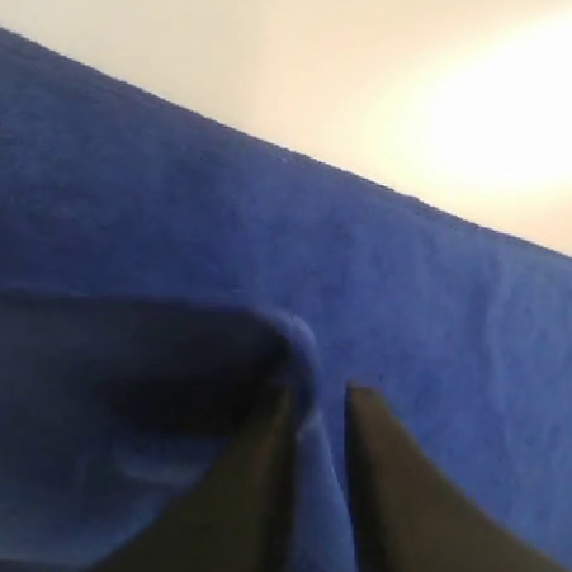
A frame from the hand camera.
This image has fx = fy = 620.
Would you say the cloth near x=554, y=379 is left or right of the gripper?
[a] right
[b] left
a
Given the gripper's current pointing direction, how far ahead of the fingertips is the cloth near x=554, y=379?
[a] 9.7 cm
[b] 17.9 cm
b
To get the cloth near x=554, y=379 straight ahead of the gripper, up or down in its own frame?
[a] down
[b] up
a
